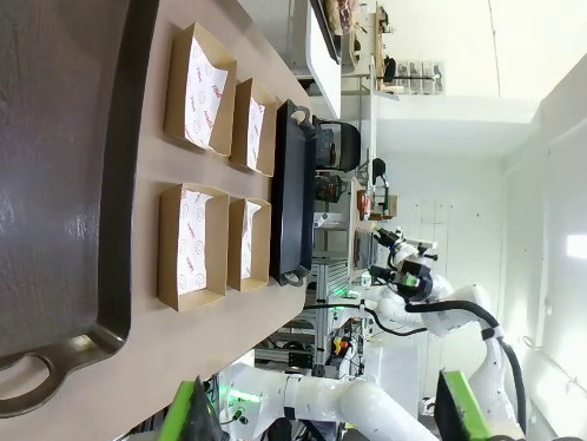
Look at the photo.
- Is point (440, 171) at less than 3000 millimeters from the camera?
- no
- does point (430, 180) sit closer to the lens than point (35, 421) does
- no
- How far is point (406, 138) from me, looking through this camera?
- 4631 millimeters
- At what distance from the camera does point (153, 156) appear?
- 453 millimeters
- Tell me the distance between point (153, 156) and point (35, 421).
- 297 millimeters
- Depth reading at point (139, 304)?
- 431 millimeters
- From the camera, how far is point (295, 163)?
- 1003 millimeters
